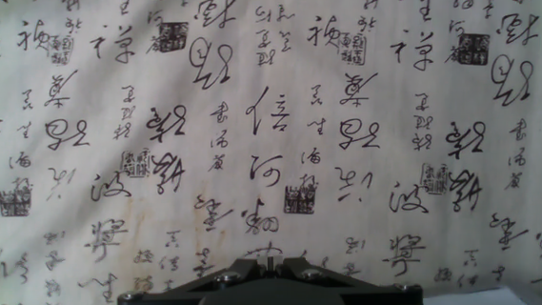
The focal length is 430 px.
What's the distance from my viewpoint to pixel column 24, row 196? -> That's 441 mm.
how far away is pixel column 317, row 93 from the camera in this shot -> It's roughly 429 mm from the lens.
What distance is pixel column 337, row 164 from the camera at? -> Close to 435 mm.
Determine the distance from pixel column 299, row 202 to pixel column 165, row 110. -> Around 164 mm.
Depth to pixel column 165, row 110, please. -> Roughly 430 mm.
